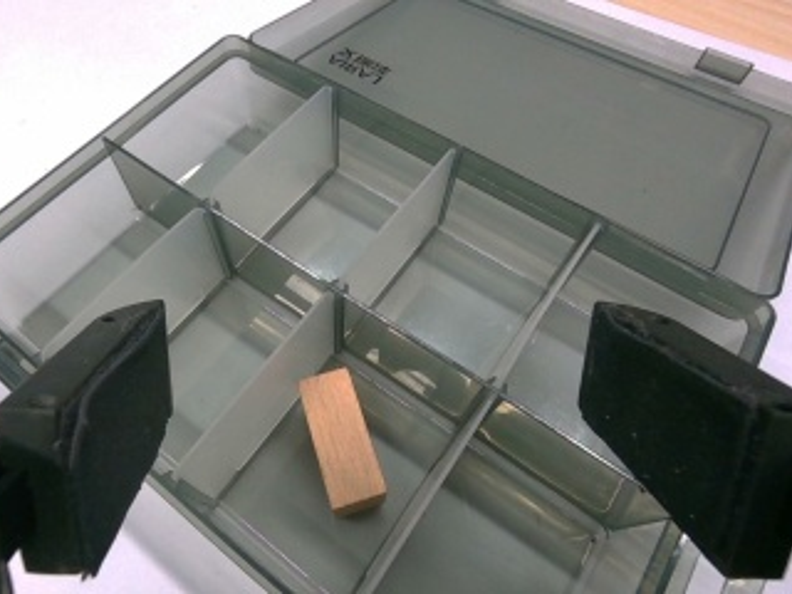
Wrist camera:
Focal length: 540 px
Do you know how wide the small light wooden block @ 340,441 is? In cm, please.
1.4 cm
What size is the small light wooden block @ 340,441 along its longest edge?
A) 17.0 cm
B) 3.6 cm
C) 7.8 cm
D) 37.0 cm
B)
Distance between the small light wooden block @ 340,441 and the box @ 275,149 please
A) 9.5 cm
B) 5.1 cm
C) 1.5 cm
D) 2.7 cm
A)
